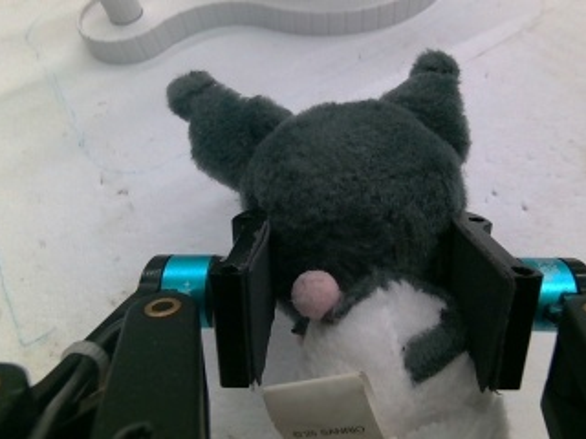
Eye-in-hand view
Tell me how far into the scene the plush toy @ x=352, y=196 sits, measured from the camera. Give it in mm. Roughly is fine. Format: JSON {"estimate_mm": 76}
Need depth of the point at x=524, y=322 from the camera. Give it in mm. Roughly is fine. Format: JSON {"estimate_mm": 67}
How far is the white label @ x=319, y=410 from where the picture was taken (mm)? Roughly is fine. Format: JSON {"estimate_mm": 61}
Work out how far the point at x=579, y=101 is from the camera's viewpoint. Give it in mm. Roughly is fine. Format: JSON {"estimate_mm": 195}
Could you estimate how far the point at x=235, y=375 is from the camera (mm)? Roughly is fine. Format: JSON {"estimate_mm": 74}
